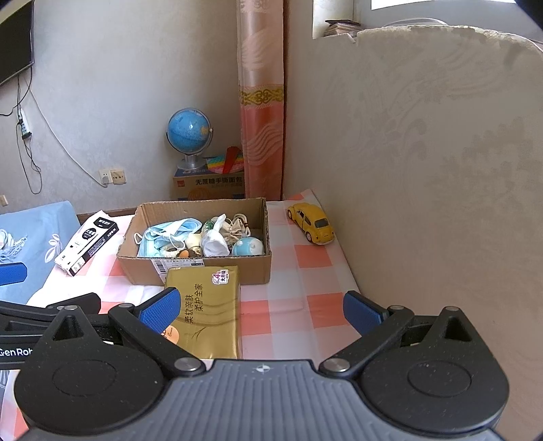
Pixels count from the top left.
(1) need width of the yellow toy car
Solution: I'd say 5.2 centimeters.
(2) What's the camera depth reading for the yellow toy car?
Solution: About 44.5 centimeters from the camera.
